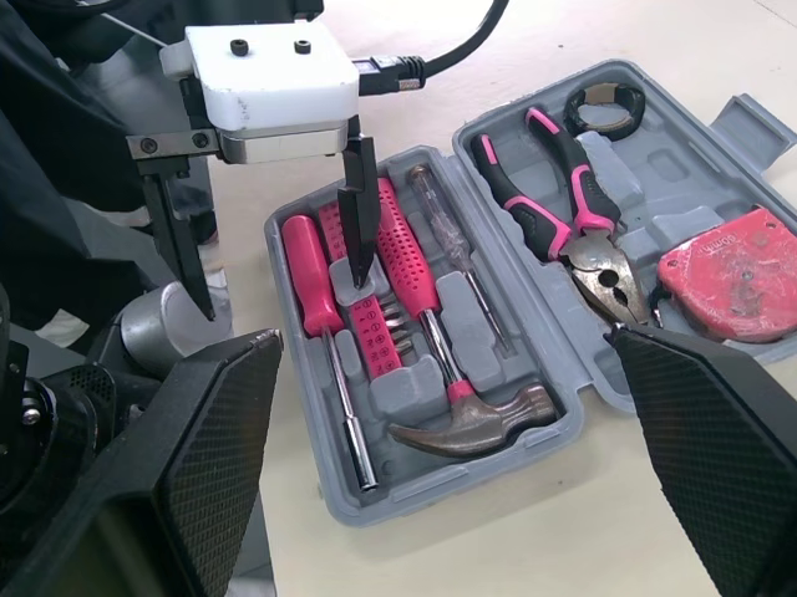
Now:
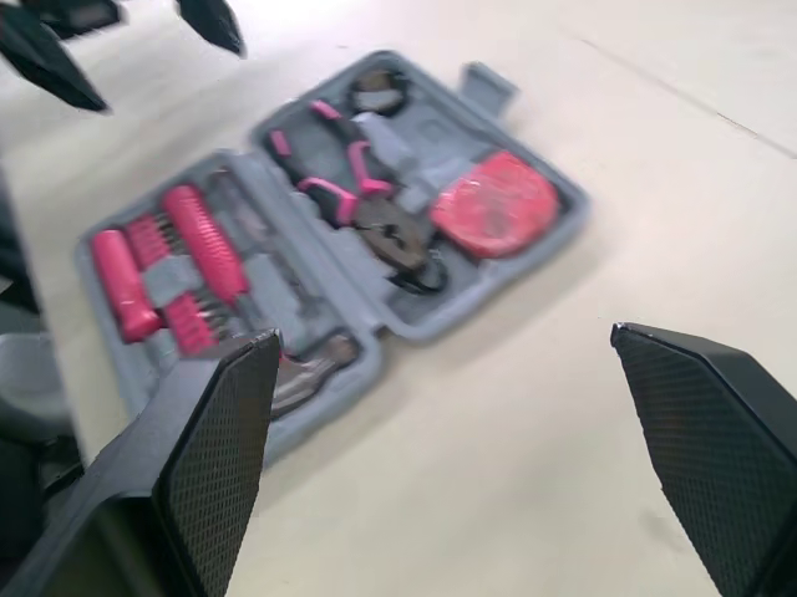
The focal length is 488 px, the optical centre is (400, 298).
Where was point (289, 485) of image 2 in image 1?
[458, 531]
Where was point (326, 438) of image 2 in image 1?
[505, 491]
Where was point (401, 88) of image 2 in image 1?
[633, 108]
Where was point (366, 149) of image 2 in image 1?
[587, 176]
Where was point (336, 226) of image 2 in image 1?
[544, 259]
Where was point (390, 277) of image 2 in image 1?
[603, 333]
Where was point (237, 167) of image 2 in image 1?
[439, 168]
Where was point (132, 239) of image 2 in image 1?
[322, 226]
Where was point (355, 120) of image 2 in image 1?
[578, 139]
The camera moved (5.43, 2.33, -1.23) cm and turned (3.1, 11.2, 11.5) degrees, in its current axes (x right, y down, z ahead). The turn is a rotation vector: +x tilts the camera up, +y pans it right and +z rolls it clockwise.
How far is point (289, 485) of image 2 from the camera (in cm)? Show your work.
In image 1: (458, 531)
Lens distortion: small
Corrected for the turn = (458, 531) rotated by (-3.1, -11.2, -11.5) degrees = (412, 554)
Parallax in x = 412 - 289 = 123 px
Pixels from centre = 412 - 400 = 12 px
Depth = (focal length * move right - pixels from centre * move ahead) / parallax = (488 * 5.43 - 12 * (-1.23)) / 123 = (2649.84 - (-14.76)) / 123 = 2664.6 / 123 = 21.7 cm
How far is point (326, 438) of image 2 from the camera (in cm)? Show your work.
In image 1: (505, 491)
Lens distortion: small
Corrected for the turn = (505, 491) rotated by (-3.1, -11.2, -11.5) degrees = (448, 500)
Parallax in x = 448 - 326 = 122 px
Pixels from centre = 448 - 400 = 48 px
Depth = (focal length * move right - pixels from centre * move ahead) / parallax = (488 * 5.43 - 48 * (-1.23)) / 122 = (2649.84 - (-59.04)) / 122 = 2708.88 / 122 = 22.2 cm
